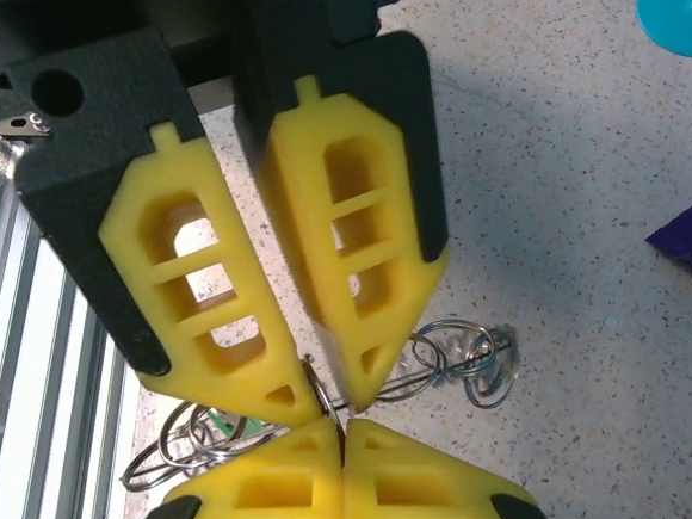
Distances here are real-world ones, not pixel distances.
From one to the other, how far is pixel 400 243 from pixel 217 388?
0.041 m

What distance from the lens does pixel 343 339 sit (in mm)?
86

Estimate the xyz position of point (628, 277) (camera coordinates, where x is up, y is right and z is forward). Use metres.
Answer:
(-0.011, 0.173, 0.288)

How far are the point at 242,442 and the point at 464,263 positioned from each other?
0.169 metres

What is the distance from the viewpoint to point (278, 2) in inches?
2.56

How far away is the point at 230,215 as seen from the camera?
2.83 inches

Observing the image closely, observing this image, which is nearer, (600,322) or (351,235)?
(351,235)

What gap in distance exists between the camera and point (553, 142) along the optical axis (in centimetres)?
31.3

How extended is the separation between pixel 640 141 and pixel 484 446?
224mm

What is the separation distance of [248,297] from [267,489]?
0.030m

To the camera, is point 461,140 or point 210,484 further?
point 461,140

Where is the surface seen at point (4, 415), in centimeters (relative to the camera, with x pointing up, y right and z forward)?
(-9.3, -20.3, 26.8)

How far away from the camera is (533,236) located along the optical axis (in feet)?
0.968

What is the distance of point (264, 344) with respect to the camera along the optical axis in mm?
84

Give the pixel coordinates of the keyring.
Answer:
(468, 348)

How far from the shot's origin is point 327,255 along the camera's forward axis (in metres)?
0.079

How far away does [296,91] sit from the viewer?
0.228 ft

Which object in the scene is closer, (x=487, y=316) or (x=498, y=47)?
(x=487, y=316)
